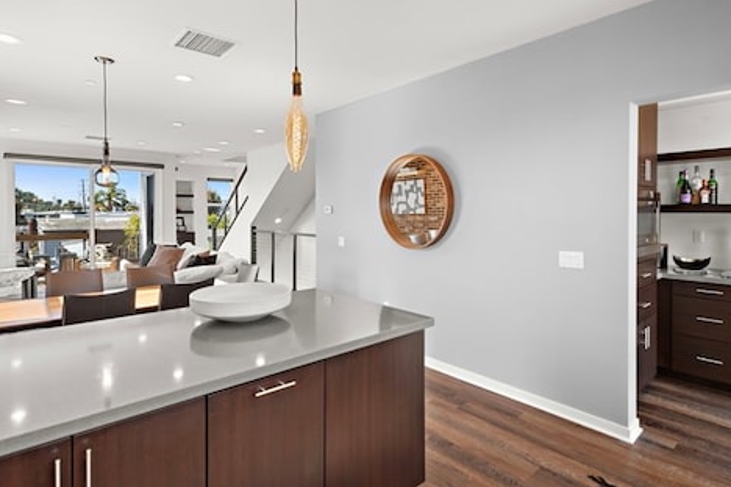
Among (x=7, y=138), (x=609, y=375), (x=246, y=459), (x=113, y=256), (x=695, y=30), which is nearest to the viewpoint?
(x=246, y=459)

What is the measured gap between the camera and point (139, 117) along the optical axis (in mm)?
5258

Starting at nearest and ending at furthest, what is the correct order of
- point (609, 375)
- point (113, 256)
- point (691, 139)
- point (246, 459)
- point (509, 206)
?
point (246, 459) < point (609, 375) < point (509, 206) < point (691, 139) < point (113, 256)

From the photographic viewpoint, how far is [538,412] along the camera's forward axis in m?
2.95

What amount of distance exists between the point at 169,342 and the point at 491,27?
2.58 m

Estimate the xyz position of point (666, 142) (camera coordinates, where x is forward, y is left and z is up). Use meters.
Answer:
(3.86, -2.84, 0.96)

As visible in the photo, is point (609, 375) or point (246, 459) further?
point (609, 375)

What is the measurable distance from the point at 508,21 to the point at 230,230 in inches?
278

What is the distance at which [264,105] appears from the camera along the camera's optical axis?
4.60 meters

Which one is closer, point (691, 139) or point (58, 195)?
point (691, 139)

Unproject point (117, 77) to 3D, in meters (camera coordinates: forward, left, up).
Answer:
(3.65, 2.16, 1.46)

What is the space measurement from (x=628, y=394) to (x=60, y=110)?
614 centimetres

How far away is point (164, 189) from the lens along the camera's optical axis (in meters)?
8.91

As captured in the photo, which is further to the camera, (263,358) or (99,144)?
(99,144)

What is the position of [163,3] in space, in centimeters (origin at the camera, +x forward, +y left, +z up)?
(233, 114, 136)

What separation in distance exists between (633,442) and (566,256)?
3.82 ft

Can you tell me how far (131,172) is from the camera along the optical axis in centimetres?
869

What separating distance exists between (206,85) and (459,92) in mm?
2320

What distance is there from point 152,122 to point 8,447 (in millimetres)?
5394

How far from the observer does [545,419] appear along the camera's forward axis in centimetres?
286

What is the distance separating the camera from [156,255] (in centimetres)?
665

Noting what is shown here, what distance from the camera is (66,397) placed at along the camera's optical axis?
1.19 meters

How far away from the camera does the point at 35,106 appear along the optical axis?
15.5 feet
